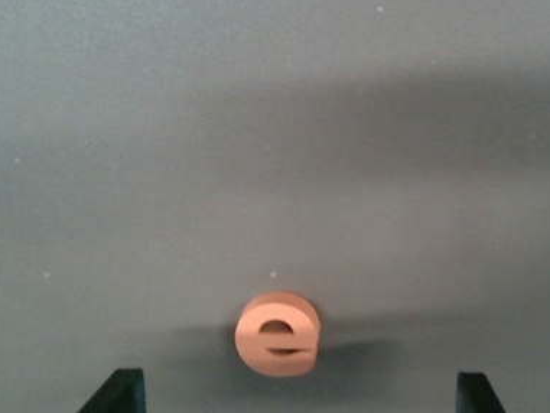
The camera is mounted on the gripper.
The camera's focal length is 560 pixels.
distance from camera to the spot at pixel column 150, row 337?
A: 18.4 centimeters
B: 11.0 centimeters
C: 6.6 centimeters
A

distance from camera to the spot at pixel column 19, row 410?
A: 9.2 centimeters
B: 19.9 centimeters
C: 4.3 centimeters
B

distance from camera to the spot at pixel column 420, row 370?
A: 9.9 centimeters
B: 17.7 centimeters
B

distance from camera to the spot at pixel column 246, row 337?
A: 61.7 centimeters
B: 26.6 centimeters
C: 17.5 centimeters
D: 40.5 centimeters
C

